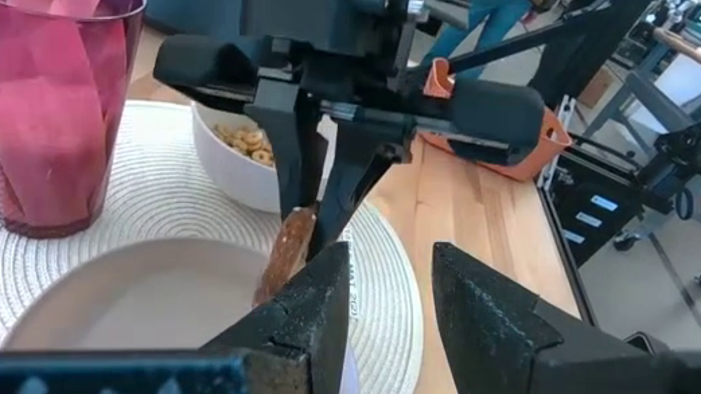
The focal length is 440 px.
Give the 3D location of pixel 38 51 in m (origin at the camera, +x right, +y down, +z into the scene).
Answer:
(-0.143, -0.067, 0.196)

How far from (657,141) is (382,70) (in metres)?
0.724

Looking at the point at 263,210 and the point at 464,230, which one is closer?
the point at 263,210

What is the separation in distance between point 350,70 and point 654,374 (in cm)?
17.9

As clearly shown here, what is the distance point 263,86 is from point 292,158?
0.036 meters

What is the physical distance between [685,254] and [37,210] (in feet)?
10.812

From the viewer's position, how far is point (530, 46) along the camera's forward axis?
0.629m

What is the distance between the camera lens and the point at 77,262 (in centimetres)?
27.6

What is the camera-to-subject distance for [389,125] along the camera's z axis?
194 mm

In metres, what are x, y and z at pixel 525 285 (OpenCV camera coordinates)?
(0.177, 0.090, 0.442)

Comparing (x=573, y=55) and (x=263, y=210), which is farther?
(x=573, y=55)

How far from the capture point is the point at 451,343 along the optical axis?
3.59 inches

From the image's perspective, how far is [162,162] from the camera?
37.2 cm

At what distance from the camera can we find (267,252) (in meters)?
0.342

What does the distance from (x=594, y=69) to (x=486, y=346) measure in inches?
27.10

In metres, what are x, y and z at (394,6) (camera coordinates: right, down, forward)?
(0.018, -0.077, 0.173)

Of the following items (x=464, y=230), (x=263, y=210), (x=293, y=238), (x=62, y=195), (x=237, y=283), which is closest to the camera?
(x=293, y=238)

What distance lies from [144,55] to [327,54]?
0.378m

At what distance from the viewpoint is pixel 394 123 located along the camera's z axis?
0.197m

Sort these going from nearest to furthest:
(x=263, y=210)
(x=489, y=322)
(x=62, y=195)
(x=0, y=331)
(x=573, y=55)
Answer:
(x=489, y=322) < (x=0, y=331) < (x=62, y=195) < (x=263, y=210) < (x=573, y=55)

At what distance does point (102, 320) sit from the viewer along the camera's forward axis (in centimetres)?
24.8

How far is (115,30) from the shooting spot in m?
0.210

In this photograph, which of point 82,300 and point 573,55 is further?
point 573,55
